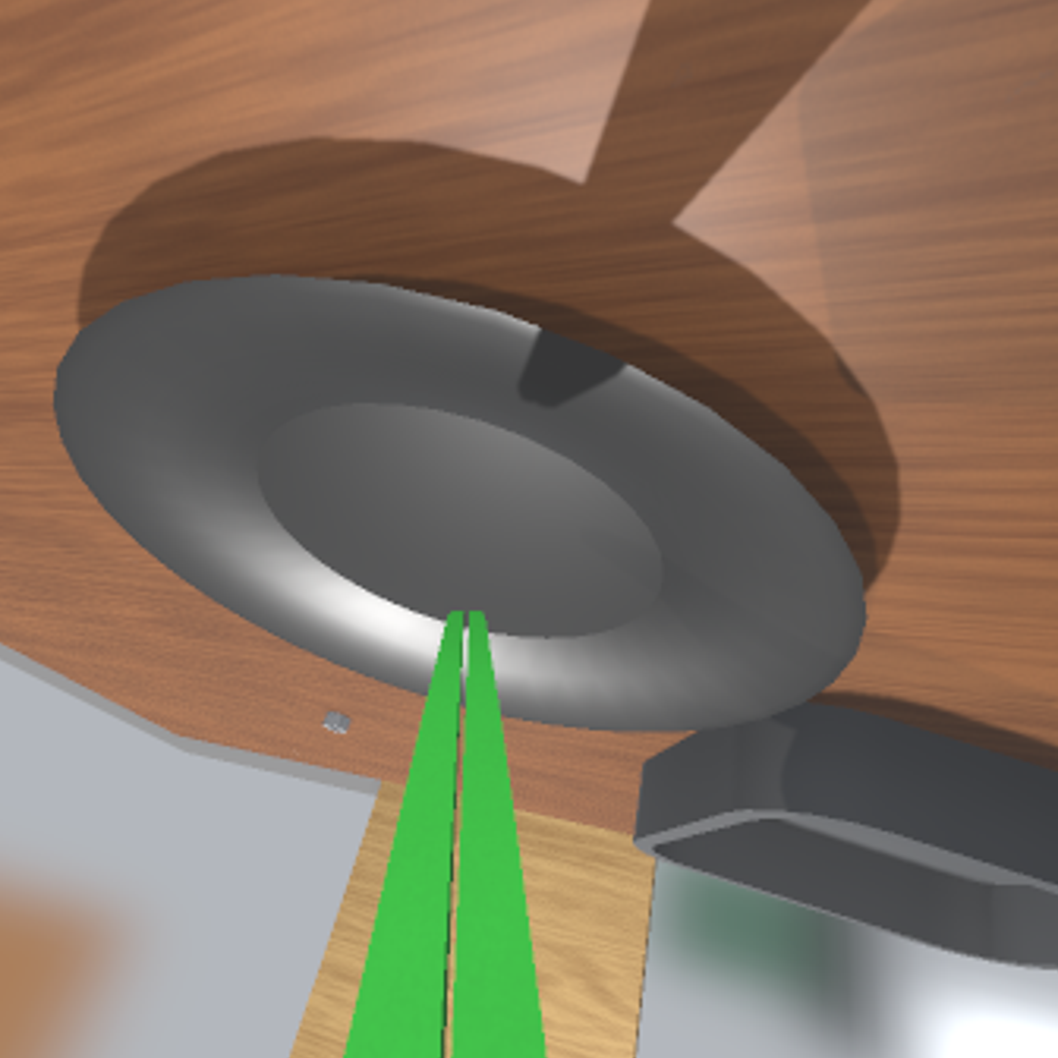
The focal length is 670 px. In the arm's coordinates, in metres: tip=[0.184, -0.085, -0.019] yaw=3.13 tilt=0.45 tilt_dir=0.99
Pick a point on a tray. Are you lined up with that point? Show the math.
Tray: pixel (936, 817)
Spot straight below the gripper: (522, 435)
Gap right in the image ≈ 0.125 m
Gap up in the image ≈ -0.101 m
Image right, in the arm's axes = (cos(yaw), sin(yaw)) = (cos(3.13), sin(3.13)) = (-1.000, 0.012)
Image up, in the arm's axes = (-sin(yaw), cos(yaw)) = (-0.012, -1.000)
Move = gap right × image right + gap up × image up = 0.125 × (-1.000, 0.012) + (-0.101) × (-0.012, -1.000) = (-0.124, 0.103) m
Target = tip + move = (0.184, -0.085) + (-0.124, 0.103) = (0.060, 0.018) m
Length of the move = √((-0.124)² + 0.103²) = 0.161 m
Lined up (within 0.02 m)? 0.161 ≥ 0.02, so no
